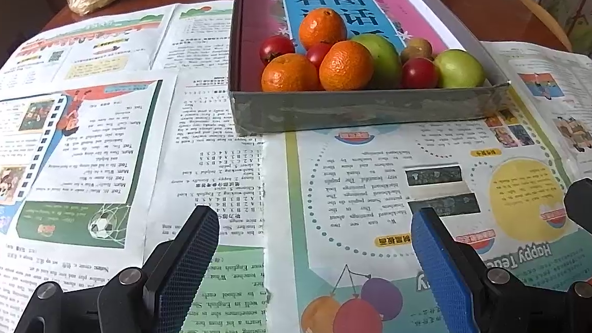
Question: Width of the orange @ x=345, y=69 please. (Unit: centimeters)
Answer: approx. 3.6 cm

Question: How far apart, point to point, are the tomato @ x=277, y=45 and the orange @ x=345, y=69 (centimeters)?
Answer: approx. 7.1 cm

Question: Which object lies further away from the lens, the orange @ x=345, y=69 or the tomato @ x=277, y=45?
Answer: the tomato

